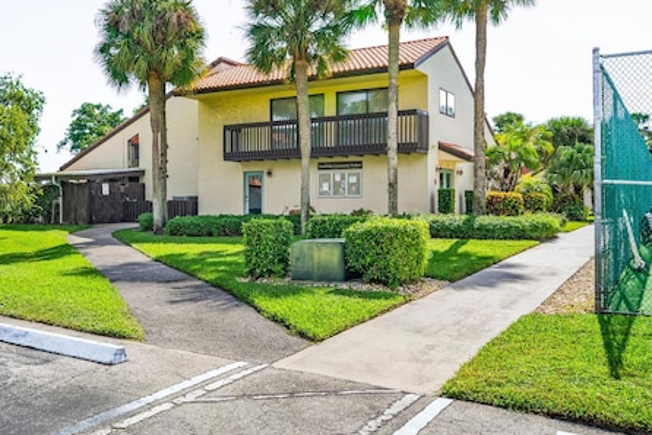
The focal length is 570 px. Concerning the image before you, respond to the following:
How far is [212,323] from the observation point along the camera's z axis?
299 inches

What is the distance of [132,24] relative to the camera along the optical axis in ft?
64.9

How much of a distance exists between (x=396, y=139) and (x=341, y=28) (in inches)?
164

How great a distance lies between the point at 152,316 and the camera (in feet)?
26.4

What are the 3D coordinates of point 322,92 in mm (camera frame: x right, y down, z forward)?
(-172, -5178, 23332)

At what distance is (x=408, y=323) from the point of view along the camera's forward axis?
25.2ft

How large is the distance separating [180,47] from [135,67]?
1.82 metres

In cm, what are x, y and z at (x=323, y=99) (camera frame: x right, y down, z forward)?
(-11, -489, 2341)

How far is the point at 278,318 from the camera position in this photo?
7.64m

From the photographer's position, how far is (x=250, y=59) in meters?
19.2

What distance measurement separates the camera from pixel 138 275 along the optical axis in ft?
38.5

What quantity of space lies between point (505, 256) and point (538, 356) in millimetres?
8485

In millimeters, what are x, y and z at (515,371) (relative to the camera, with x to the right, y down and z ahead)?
(1745, 1429, 5446)

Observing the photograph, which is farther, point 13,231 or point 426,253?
point 13,231

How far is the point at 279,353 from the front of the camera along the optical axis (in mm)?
6272

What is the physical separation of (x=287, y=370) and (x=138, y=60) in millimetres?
17153

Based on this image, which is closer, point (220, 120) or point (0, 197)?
point (0, 197)

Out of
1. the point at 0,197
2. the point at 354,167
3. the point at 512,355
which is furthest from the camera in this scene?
the point at 354,167

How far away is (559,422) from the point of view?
4458mm

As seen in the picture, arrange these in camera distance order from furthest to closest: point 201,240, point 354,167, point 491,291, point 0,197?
1. point 354,167
2. point 201,240
3. point 0,197
4. point 491,291

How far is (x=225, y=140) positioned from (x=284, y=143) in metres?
2.91

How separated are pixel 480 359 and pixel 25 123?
41.3ft

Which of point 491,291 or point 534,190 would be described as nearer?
point 491,291
